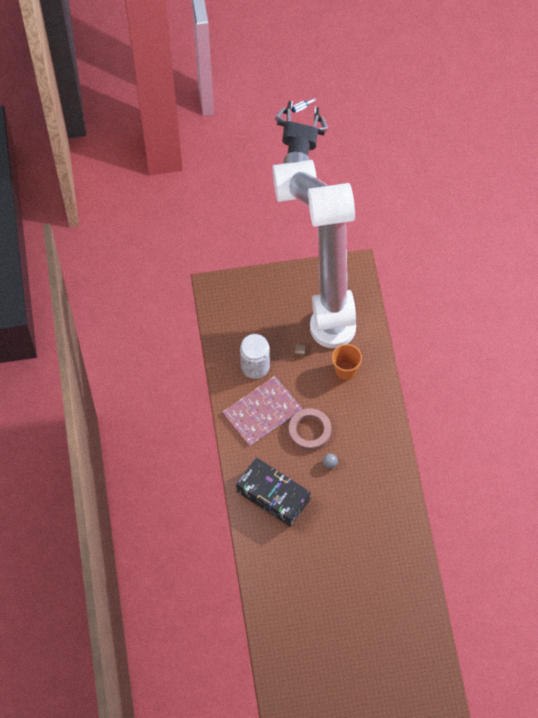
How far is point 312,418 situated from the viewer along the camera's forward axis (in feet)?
15.159

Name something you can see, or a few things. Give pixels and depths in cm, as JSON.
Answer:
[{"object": "book", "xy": [262, 411], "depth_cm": 462.1}]

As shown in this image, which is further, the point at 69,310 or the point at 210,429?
the point at 210,429

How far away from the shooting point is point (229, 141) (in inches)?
239.85

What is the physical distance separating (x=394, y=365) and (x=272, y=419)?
375 millimetres

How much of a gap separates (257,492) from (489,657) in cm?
121.2

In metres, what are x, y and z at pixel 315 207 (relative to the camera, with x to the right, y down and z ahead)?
(0.117, -0.380, 4.282)

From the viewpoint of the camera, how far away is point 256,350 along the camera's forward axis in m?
4.569

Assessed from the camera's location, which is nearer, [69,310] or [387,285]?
[69,310]

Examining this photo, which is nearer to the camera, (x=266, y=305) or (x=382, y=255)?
(x=266, y=305)

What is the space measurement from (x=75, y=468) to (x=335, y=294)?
86.4 centimetres

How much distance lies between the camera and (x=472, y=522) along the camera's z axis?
5.460m

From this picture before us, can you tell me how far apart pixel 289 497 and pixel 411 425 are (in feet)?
4.027

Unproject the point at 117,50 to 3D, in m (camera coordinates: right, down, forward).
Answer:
(-0.556, -1.132, 6.268)

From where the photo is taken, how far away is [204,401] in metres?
5.651

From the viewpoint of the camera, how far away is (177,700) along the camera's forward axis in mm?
5216

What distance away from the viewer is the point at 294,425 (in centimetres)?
458.7

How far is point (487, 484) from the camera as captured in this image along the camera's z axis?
551.4cm
